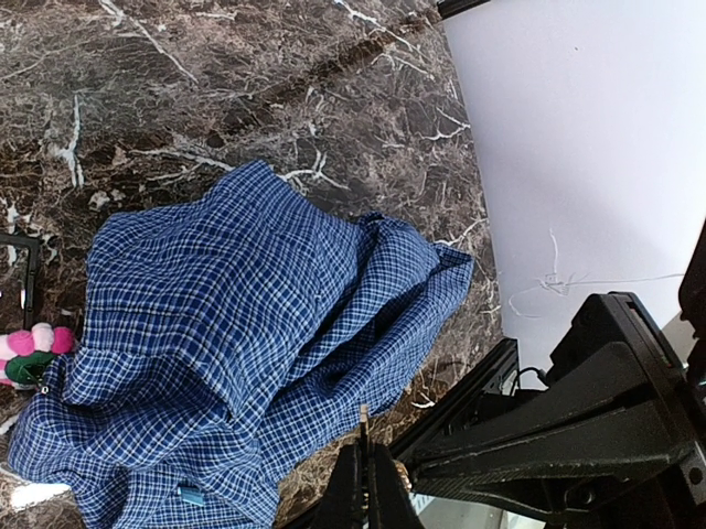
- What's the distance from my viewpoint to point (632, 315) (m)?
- 0.115 metres
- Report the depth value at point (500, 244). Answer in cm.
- 72.0 centimetres
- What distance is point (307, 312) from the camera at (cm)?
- 19.9 centimetres
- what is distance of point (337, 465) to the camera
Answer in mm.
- 81 millimetres
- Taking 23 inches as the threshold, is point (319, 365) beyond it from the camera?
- no
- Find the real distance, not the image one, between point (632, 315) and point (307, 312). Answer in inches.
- 6.1 inches
